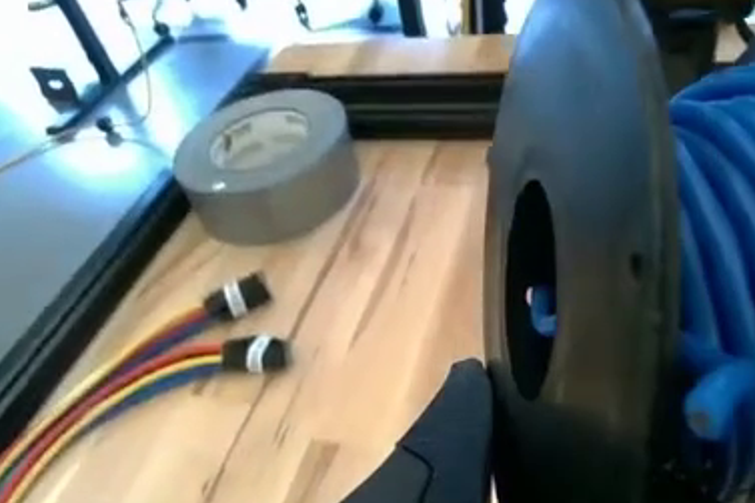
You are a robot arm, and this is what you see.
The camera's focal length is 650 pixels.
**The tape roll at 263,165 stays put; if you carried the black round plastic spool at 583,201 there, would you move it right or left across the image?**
Left.

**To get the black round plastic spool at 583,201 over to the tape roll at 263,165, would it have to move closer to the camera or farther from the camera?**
Farther.

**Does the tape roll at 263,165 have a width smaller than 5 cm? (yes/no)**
No.

